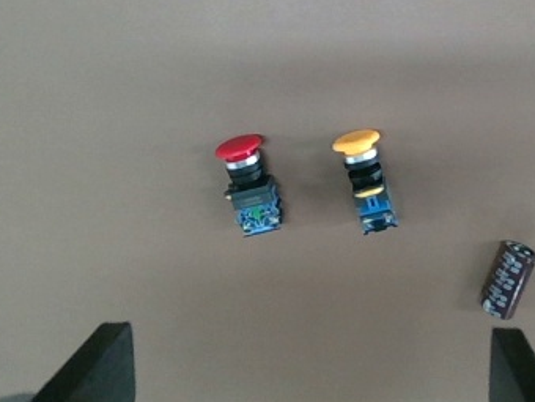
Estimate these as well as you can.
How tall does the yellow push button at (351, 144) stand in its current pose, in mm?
I'd say 29 millimeters.

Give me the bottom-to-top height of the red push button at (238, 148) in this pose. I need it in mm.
I'd say 29 millimeters.

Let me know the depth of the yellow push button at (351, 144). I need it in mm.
Its depth is about 484 millimeters.

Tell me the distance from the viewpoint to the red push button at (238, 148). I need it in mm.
Roughly 488 millimeters from the viewpoint.

